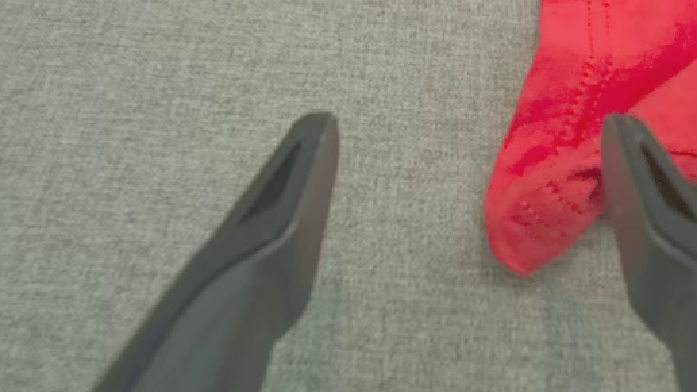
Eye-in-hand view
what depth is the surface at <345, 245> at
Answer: 142 millimeters.
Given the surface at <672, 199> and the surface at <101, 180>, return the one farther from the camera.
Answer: The surface at <101, 180>.
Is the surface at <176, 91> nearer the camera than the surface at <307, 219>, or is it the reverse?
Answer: The surface at <307, 219>.
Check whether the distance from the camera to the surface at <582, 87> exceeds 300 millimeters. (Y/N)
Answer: N.
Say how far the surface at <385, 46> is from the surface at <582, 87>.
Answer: 51 millimeters.
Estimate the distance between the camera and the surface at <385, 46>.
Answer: 165 millimeters.
